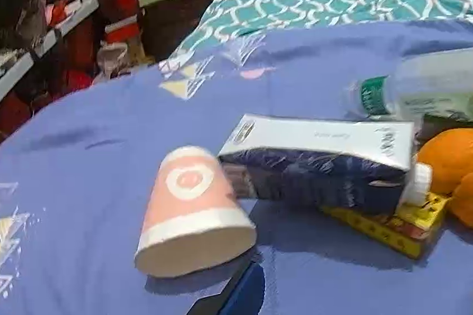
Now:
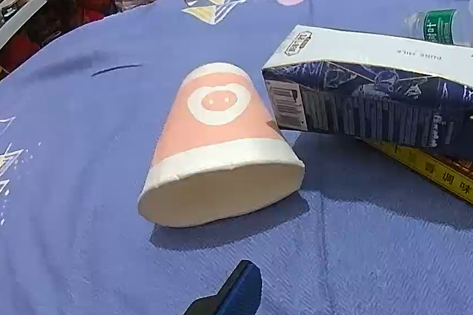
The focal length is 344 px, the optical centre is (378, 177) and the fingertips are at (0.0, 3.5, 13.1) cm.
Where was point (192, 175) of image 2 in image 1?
[173, 239]
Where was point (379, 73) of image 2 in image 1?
[300, 154]
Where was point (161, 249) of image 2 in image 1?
[154, 295]
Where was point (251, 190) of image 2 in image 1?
[218, 247]
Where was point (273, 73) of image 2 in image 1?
[225, 159]
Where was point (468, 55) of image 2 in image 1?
[373, 130]
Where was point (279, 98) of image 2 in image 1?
[232, 177]
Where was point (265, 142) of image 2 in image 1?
[225, 211]
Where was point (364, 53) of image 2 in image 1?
[291, 139]
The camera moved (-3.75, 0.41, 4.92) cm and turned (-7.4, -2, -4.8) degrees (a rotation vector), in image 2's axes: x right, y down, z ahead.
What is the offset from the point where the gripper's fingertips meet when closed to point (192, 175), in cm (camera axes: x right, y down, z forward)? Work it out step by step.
Same point in image 1: (173, 239)
Lens distortion: too large to triangulate
Depth by eye ≈ 14.1 cm
Right of the camera ≈ -8.5 cm
Down from the camera ≈ -0.1 cm
From the fingertips = (right, down, depth) - fingertips = (-8.5, -0.1, 14.1) - (0.0, 3.5, 13.1) = (-8.5, -3.6, 1.0) cm
If I closed now, would that point be between the fingertips? no
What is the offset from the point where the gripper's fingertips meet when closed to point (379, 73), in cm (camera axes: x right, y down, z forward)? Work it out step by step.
Same point in image 1: (300, 154)
Lens distortion: small
With the camera's turn undone = (300, 154) rotated by (7.4, 2, 4.8) degrees = (315, 103)
Shift in x = 315 - 379 = -64 px
Pixels from centre = 315 - 378 = -63 px
Depth = (focal length · move right - pixels from centre · move ahead) / shift = (344 · (-3.75) - (-63) · 4.92) / (-64) = (-1290 - (-309.96)) / (-64) = -980.04 / (-64) = 15.3 cm
Right of the camera ≈ 0.0 cm
Down from the camera ≈ -4.8 cm
From the fingertips = (right, down, depth) - fingertips = (0.0, -4.8, 15.3) - (0.0, 3.5, 13.1) = (0.0, -8.3, 2.2) cm
If I closed now, would that point be between the fingertips? no
